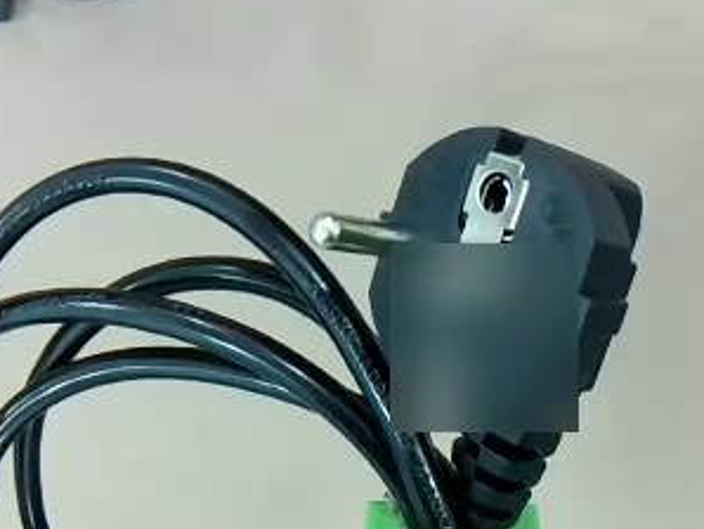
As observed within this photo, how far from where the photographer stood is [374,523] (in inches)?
5.33

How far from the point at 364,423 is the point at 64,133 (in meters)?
0.282

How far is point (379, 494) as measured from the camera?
39.5 centimetres

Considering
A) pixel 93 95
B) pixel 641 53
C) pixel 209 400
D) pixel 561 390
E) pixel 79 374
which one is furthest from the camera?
pixel 209 400

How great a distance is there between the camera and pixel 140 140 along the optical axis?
366mm

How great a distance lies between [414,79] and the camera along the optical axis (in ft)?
1.152

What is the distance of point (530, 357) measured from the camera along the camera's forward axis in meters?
0.104

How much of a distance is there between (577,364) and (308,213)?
27.1 centimetres

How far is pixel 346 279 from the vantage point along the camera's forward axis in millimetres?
371

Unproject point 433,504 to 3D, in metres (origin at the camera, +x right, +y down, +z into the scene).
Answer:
(0.012, 0.037, 0.128)

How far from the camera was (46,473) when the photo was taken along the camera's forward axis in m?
0.408

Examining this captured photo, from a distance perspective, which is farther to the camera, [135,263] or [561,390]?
[135,263]

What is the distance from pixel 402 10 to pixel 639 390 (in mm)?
198

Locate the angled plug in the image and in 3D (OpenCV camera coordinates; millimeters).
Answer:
[511,270], at (19, 1, 102)

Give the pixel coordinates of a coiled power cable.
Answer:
(138, 367)

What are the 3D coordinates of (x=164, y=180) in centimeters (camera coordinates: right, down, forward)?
(-2.9, -1.3, 13.2)

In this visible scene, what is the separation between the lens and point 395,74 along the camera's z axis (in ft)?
1.152

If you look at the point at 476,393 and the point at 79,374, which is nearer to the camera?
the point at 476,393

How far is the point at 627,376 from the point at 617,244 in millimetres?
291
